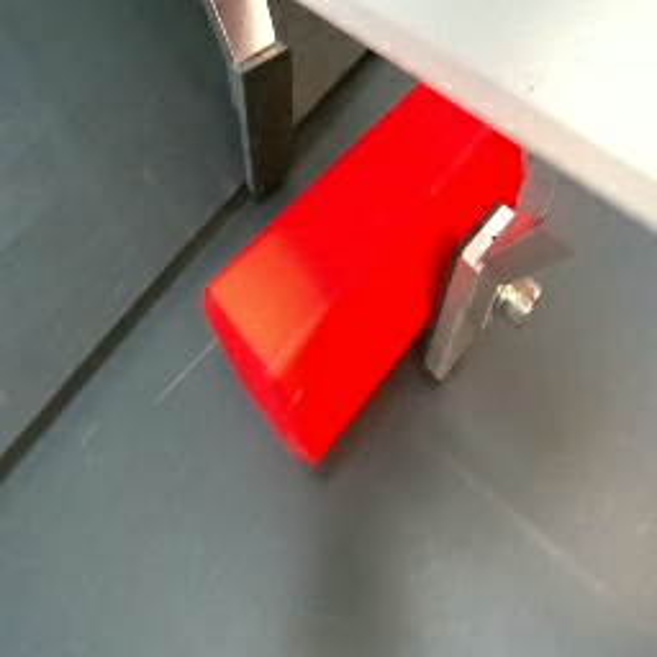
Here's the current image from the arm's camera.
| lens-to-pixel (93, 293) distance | 13.7 centimeters |
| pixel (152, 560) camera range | 11.9 centimeters |
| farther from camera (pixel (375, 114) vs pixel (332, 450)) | pixel (375, 114) |
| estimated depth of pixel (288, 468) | 12.7 centimeters |
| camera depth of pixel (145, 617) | 11.3 centimeters |
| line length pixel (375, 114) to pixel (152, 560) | 16.6 centimeters |
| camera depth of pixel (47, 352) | 13.0 centimeters |
